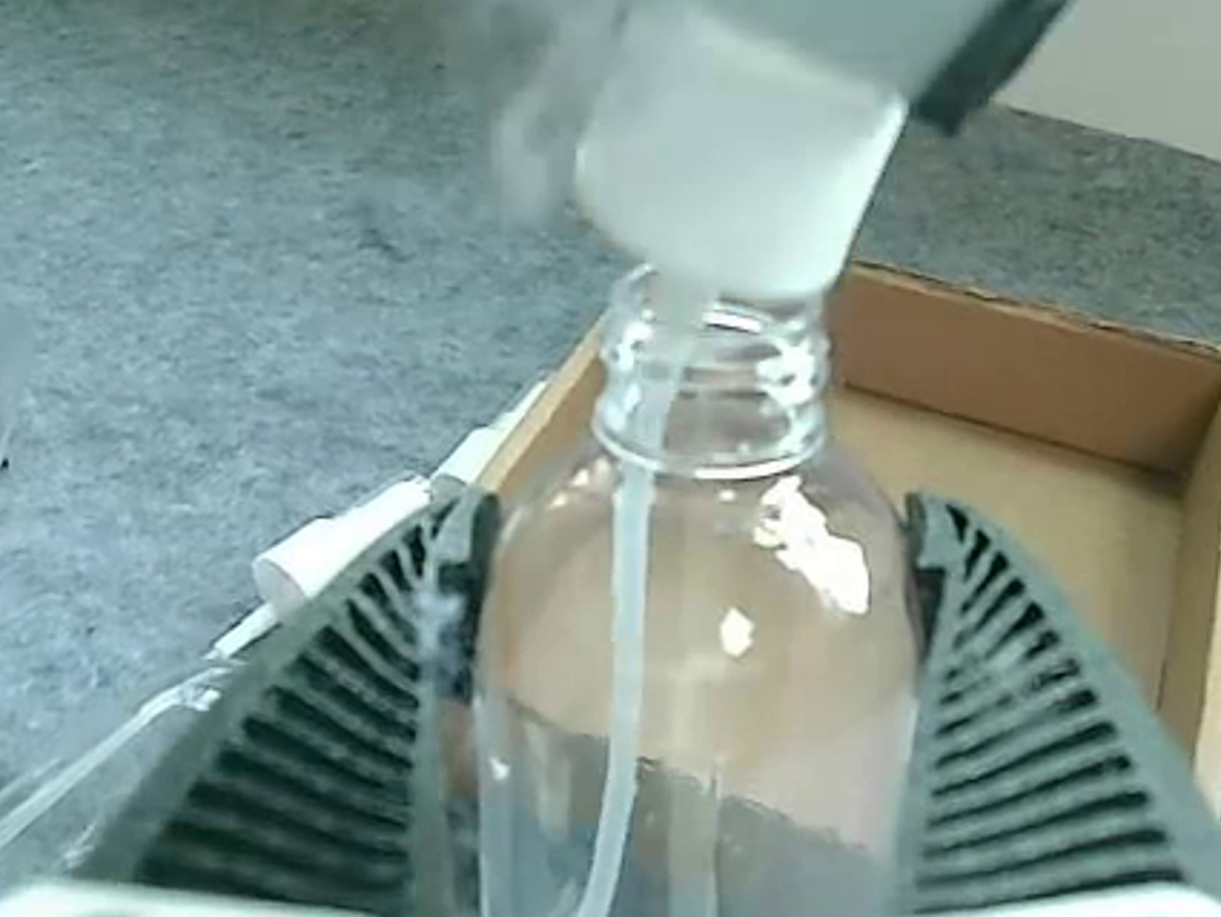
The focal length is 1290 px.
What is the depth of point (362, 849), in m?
0.08
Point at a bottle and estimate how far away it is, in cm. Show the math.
Location: (697, 683)
Edges: (482, 616), (915, 616)
Size in pixels = 915 - 482 = 433 px
Physical size ≈ 3.7 cm
Depth = focal length × physical size / size in pixels = 1290 × 3.7 / 433 = 11.0 cm
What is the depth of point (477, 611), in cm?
10.9
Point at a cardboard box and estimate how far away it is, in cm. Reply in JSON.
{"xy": [1093, 434], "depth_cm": 33.6}
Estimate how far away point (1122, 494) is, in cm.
33.0
